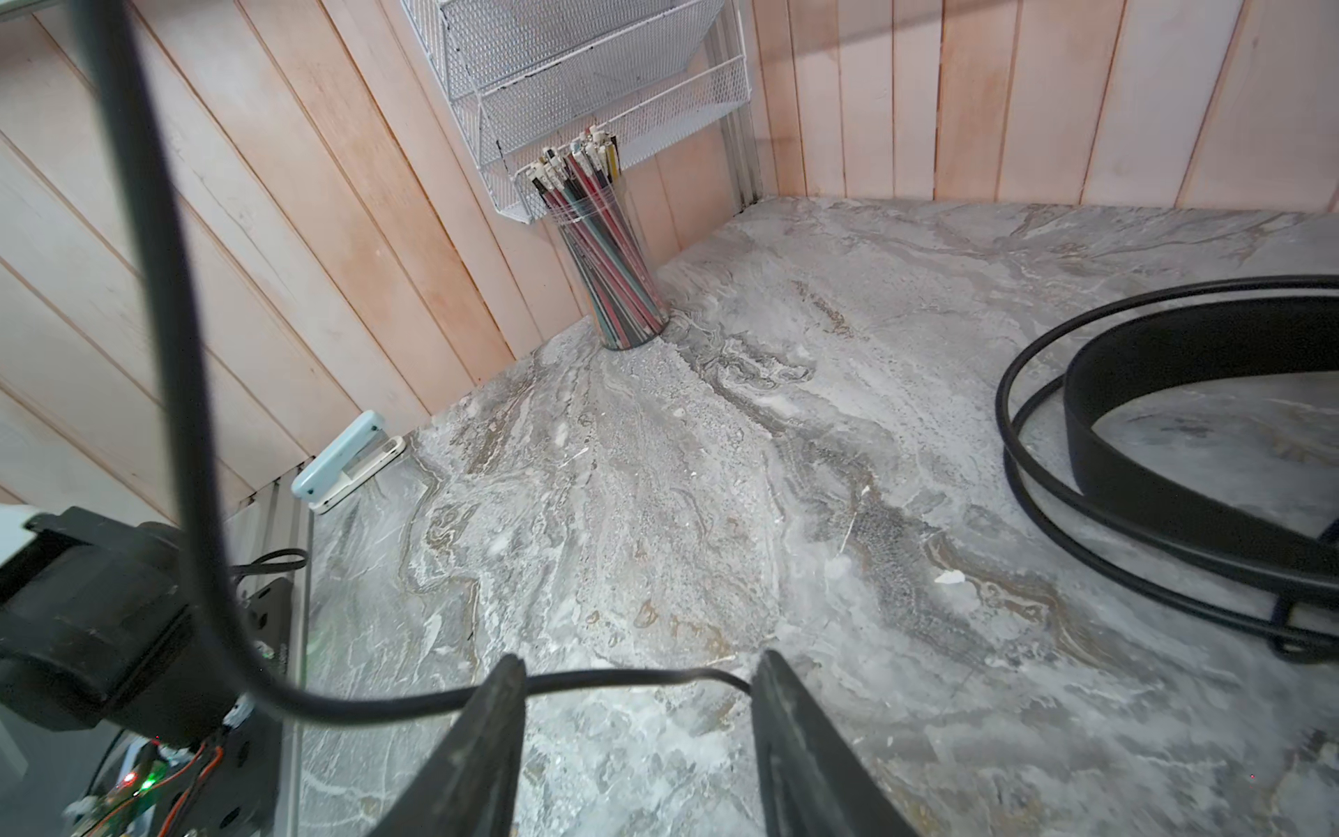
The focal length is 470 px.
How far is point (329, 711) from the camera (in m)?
0.119
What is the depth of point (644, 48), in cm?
51.3
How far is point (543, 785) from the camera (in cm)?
22.2
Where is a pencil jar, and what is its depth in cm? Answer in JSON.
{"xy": [602, 234], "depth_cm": 44.5}
